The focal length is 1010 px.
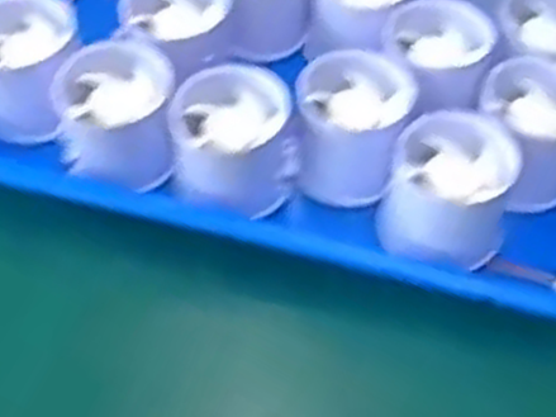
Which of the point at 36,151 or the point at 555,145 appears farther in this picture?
the point at 36,151

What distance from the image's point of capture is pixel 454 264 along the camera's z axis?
0.447 m

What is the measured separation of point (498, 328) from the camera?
0.450 m

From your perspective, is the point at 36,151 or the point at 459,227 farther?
the point at 36,151

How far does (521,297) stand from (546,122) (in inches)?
3.61

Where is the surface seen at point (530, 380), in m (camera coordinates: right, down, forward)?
(0.108, 0.074, 0.437)

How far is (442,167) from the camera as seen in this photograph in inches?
17.42

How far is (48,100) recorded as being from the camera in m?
0.462

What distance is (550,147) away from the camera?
0.450 m

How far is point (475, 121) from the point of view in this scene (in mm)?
448

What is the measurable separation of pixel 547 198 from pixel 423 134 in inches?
2.71

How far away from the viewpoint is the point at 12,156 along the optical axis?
48.6 centimetres

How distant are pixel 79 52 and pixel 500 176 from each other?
0.200 m

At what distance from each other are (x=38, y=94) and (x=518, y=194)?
0.223 metres

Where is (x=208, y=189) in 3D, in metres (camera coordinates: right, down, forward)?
(-0.032, -0.009, 0.468)

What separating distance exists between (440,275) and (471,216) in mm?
30

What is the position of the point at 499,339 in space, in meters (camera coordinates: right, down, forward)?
(0.098, 0.057, 0.448)

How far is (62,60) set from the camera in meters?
0.463

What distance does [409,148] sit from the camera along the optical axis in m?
0.448

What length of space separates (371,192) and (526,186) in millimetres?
70

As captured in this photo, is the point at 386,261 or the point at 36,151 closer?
the point at 386,261
